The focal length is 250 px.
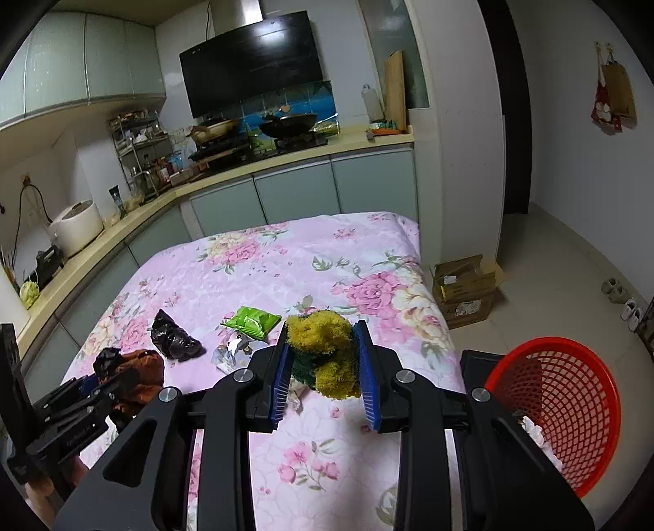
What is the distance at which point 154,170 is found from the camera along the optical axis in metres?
1.130

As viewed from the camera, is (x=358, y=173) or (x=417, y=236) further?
(x=358, y=173)

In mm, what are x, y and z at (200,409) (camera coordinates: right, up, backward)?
(-39, -44, -63)

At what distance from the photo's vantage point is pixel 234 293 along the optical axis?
1.260 feet

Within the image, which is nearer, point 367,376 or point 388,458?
point 367,376

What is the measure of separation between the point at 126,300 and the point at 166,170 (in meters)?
1.229

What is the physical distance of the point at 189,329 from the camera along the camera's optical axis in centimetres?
32.9

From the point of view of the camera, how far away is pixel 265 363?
0.276 ft

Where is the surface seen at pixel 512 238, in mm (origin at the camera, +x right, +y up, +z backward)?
(1373, 218, -1452)

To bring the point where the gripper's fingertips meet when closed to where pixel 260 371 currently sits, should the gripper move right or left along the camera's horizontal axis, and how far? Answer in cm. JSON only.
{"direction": "left", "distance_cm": 2.3}

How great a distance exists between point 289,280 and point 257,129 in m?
1.442

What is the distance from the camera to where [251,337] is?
0.280m

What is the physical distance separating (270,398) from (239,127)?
60.58 inches

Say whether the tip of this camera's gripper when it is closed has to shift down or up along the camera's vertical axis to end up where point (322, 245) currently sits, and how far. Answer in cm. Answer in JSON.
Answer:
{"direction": "up", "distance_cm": 7.7}

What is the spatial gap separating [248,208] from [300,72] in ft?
2.882

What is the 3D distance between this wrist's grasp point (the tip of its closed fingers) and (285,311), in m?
0.205

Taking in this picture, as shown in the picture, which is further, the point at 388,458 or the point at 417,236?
the point at 417,236

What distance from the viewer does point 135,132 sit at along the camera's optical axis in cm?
102.5

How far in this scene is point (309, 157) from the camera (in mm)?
1036

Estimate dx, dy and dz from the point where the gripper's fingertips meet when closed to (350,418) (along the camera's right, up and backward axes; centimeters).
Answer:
(2.1, -9.1, -5.7)

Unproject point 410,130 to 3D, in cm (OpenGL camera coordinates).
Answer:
(38.1, 61.2, -94.9)

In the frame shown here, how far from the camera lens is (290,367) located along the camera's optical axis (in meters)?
0.096

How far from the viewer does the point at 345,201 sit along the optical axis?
114.2 centimetres

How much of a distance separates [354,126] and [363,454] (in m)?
1.647

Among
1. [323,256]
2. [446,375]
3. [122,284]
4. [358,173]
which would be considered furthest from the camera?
[358,173]

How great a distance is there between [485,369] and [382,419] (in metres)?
0.426

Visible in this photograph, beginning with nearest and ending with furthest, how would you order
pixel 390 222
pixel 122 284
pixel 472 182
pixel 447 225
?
pixel 390 222
pixel 122 284
pixel 472 182
pixel 447 225
